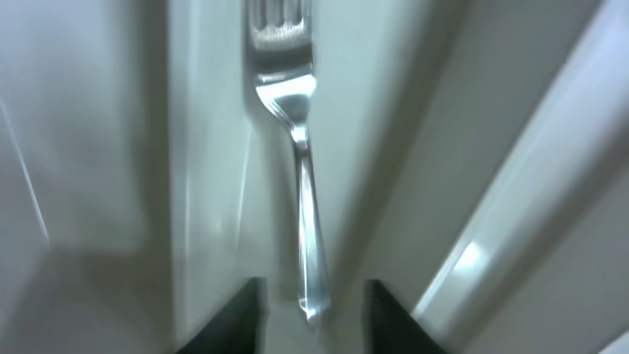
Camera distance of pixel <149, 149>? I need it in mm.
Approx. 148 mm.

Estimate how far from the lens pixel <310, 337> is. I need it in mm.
Approx. 199 mm.

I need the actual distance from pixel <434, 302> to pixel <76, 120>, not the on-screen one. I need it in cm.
Approx. 22.7 cm.

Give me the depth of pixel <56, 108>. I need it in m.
Approx. 0.142 m.

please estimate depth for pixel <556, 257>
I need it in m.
Approx. 0.181 m.

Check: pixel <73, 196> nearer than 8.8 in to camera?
Yes.

